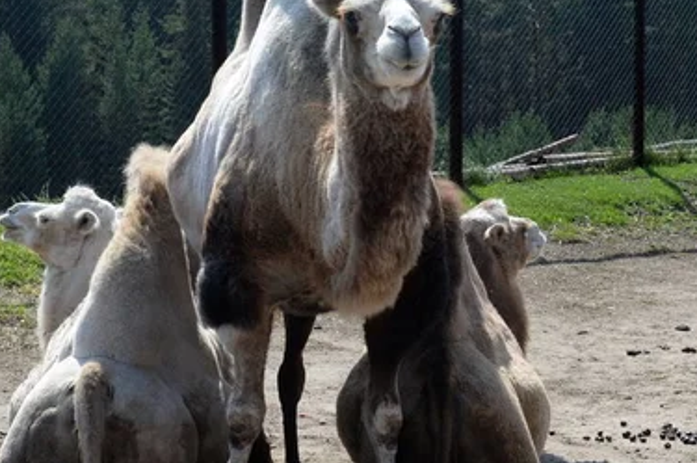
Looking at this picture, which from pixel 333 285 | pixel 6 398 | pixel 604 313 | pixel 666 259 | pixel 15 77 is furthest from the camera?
pixel 15 77

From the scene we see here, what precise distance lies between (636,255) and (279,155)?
7112 millimetres

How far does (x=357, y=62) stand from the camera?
529 cm

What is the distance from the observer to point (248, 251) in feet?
18.8

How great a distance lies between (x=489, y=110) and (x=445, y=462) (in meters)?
21.5

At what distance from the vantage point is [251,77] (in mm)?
6113

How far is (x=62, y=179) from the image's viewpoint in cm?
1834

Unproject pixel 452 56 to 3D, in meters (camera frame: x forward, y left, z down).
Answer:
(14.11, -0.85, -1.42)

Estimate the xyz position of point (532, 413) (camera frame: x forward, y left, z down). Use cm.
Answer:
(628, -66, 66)

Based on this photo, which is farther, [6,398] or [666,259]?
[666,259]

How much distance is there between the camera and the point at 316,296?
226 inches

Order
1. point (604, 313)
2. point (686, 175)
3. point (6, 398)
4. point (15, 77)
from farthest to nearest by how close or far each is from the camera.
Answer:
point (15, 77)
point (686, 175)
point (604, 313)
point (6, 398)

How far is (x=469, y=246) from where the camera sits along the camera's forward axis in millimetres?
7518

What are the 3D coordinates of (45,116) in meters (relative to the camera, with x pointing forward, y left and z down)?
(24.19, 4.26, -1.62)

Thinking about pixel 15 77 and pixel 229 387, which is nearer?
pixel 229 387

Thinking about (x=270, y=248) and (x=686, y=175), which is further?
(x=686, y=175)

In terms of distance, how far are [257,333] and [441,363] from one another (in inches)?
25.6

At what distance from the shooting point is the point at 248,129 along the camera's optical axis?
5.90 m

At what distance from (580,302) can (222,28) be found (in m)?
3.36

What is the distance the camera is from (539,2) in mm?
26292

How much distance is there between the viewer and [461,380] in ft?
19.2

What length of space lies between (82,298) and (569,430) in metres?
2.20

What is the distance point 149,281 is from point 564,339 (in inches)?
158
